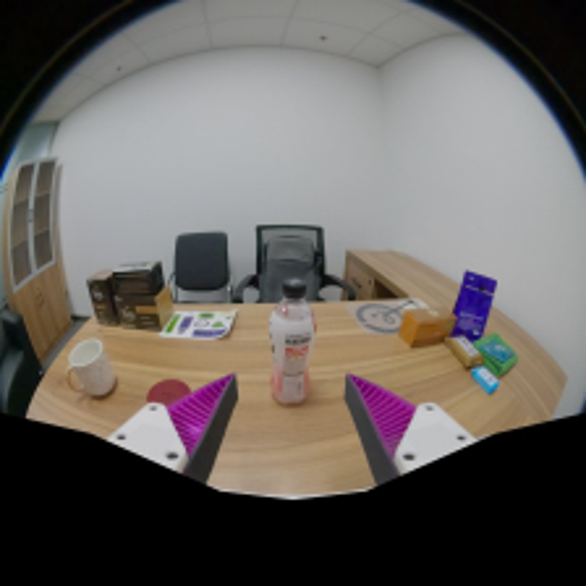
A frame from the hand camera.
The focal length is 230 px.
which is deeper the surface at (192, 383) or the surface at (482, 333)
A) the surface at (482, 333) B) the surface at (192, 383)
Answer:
A
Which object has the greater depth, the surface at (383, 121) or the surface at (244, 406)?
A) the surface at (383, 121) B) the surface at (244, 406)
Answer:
A
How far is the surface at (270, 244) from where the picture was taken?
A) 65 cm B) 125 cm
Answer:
B
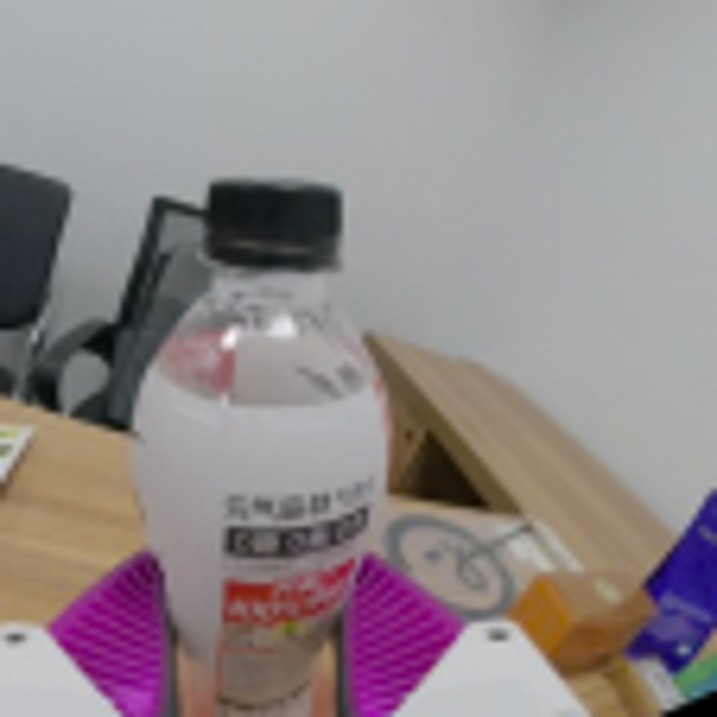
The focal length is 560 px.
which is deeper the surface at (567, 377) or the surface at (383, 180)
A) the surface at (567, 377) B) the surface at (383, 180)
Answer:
B
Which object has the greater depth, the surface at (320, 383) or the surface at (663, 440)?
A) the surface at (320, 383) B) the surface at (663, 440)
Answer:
B
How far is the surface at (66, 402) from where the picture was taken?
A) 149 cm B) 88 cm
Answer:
A
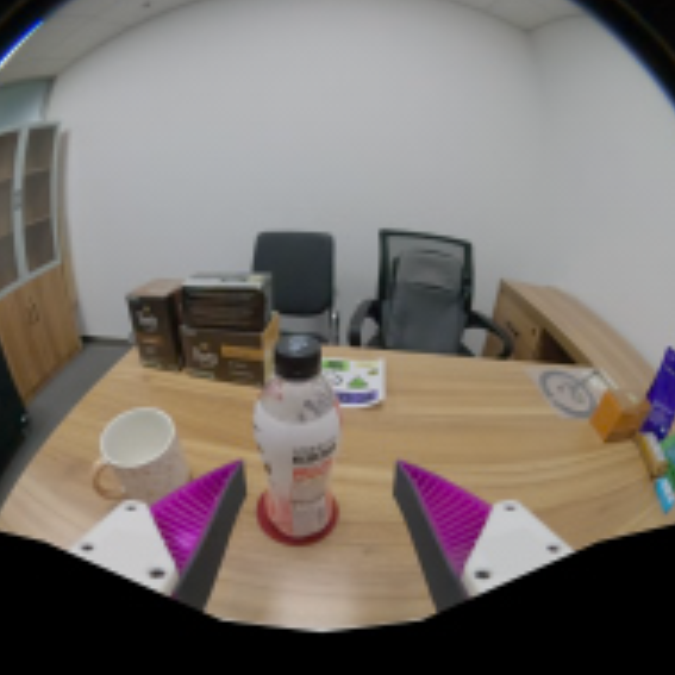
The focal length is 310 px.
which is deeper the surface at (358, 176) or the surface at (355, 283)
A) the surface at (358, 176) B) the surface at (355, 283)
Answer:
B
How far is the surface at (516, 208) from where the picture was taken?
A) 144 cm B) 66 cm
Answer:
A
